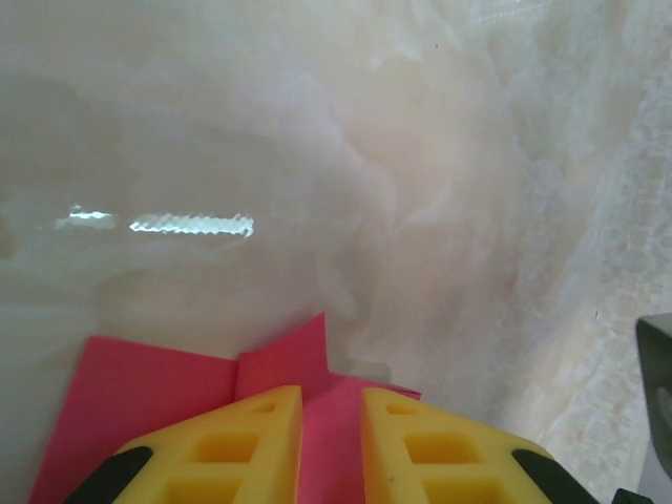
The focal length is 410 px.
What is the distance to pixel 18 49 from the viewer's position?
53 mm

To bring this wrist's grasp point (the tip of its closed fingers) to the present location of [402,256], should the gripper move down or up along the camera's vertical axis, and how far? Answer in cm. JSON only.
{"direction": "up", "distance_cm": 3.4}

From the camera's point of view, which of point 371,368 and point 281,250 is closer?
point 281,250

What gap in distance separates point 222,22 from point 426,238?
0.244 ft

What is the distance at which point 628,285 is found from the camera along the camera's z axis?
0.875ft

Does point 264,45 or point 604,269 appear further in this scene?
point 604,269

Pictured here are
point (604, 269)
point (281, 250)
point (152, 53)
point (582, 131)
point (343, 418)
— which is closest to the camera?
point (152, 53)

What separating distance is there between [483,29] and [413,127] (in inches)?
1.58

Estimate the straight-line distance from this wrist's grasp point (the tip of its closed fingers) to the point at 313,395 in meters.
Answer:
0.006

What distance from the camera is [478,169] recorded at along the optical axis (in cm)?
12.7

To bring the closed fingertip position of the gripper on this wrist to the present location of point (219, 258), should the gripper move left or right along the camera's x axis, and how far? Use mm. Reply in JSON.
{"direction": "left", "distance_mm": 21}

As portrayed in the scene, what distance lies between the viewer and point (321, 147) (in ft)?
0.285

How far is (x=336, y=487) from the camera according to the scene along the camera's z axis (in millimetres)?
109

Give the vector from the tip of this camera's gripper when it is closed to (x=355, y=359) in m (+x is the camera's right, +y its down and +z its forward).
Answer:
(0.006, -0.007, 0.013)

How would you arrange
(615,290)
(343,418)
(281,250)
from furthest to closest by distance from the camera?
(615,290)
(343,418)
(281,250)

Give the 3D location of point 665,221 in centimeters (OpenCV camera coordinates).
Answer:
(24.6, -2.5, 29.9)

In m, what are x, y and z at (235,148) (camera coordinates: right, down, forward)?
(-0.017, -0.019, 0.075)

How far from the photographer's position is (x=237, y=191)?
7.7 cm

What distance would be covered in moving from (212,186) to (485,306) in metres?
0.109

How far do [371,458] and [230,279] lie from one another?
0.138 feet

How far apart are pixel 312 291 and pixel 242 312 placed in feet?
0.058

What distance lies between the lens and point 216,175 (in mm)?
73

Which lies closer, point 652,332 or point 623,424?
point 652,332

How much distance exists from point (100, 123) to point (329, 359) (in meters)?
0.069

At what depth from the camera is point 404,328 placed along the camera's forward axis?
117 millimetres

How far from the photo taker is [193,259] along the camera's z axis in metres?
0.073

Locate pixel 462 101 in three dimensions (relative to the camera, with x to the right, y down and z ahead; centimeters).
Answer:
(3.7, -4.3, 11.5)
